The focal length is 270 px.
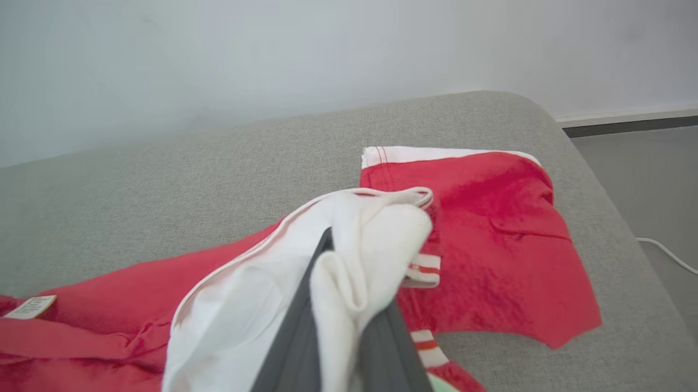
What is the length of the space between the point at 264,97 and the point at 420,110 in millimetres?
421

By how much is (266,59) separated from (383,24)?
0.240m

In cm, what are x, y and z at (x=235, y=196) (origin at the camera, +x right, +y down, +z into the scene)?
(-12.2, 0.1, 29.0)

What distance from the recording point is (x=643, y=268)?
0.681 ft

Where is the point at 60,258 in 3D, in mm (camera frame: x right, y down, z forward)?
(-340, 74, 300)

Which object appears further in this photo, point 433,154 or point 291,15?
point 291,15

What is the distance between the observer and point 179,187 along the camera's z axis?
319 millimetres

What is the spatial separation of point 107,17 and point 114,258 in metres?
0.480

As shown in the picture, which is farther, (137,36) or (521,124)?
(137,36)

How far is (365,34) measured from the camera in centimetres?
50.1

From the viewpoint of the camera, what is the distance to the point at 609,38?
0.502 m

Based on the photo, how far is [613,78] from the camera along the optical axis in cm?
57.7

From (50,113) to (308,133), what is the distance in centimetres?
76.4

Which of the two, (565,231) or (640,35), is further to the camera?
(640,35)

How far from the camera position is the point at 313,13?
471mm

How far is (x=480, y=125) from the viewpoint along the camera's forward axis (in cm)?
29.9

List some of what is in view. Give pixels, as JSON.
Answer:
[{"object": "garment", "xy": [376, 240]}, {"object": "white cable", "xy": [678, 260]}]

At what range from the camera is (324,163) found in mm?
303
